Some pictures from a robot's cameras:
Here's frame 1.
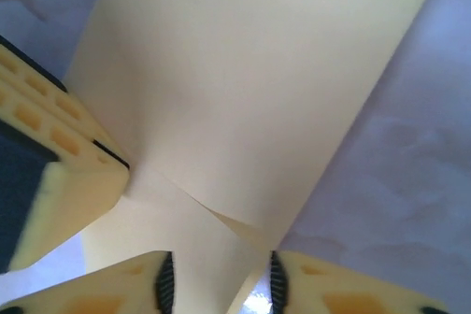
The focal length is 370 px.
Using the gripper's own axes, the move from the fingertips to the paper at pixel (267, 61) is 15 millimetres to the right, 41 millimetres up and 47 millimetres forward.
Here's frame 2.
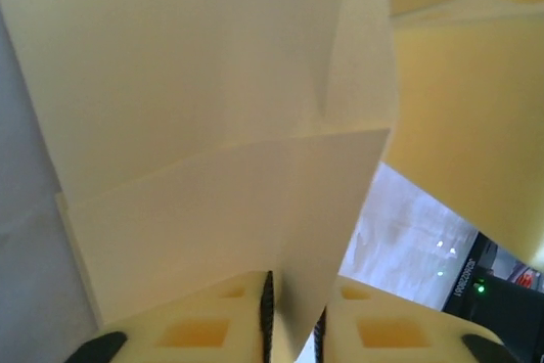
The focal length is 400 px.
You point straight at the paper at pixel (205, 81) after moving 20 millimetres to the left and 45 millimetres up.
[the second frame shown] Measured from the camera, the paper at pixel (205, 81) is 90 millimetres away.
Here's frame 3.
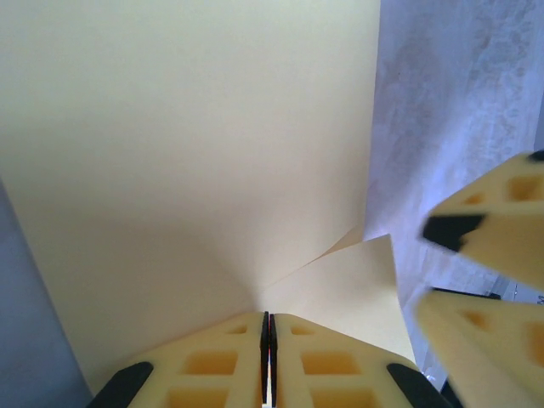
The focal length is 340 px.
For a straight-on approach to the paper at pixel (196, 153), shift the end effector 16 millimetres to the left and 51 millimetres up.
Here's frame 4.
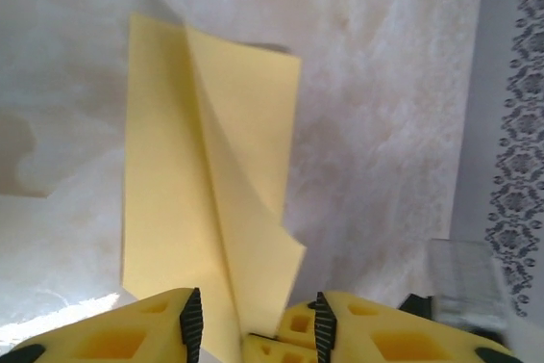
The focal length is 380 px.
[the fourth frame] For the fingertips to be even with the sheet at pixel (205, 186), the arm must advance 81 millimetres.
